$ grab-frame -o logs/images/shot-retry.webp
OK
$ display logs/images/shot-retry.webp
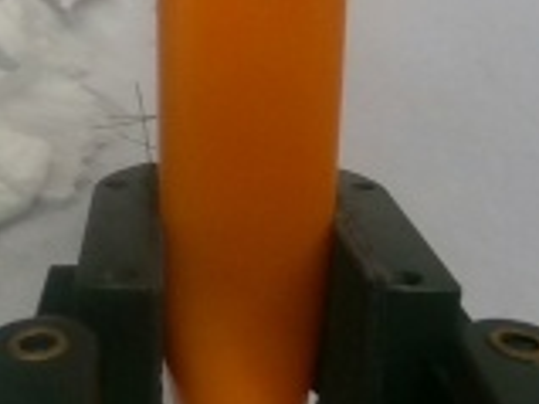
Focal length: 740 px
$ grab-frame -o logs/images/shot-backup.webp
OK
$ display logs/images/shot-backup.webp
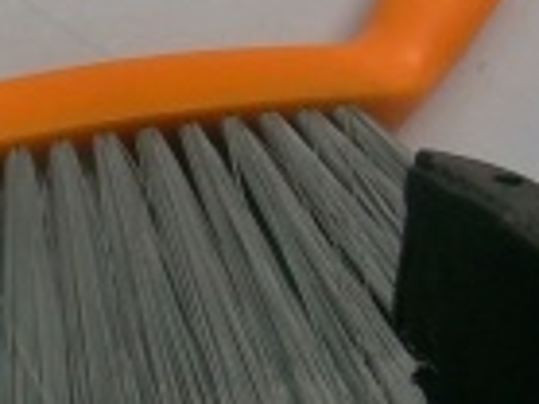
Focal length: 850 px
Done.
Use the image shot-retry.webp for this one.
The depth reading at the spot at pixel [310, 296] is 4 in.
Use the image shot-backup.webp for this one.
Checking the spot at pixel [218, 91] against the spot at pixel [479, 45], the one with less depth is the spot at pixel [218, 91].
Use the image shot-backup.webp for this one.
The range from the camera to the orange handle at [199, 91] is 6 in.
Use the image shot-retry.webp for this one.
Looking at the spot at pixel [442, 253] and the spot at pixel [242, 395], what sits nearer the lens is the spot at pixel [242, 395].
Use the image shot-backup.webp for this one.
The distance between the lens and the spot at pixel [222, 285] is 5 in.
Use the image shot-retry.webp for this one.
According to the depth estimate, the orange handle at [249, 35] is 3 in from the camera.
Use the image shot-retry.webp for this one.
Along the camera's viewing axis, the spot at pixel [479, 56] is 10 in out.
